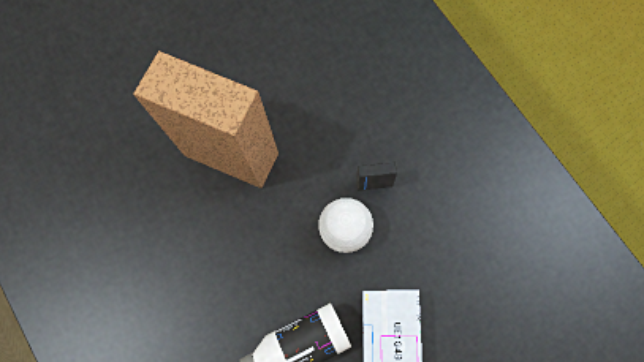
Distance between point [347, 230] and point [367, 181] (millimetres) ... 63
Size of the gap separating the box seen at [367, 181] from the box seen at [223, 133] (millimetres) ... 93
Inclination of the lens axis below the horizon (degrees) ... 74
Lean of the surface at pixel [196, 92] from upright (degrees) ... 90
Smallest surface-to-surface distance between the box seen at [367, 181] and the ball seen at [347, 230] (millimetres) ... 19
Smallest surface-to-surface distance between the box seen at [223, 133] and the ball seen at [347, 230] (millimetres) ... 76
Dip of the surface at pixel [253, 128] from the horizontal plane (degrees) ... 90
